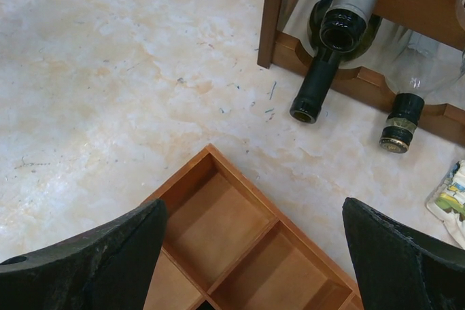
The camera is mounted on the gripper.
Swinging the camera right or left would put the bottle at pixel (305, 108) closer to the centre of view. Which is it?
right
In the camera's view, shifting the gripper which way, right or left, would widen the sideways gap to the bottle at pixel (305, 108)?
left
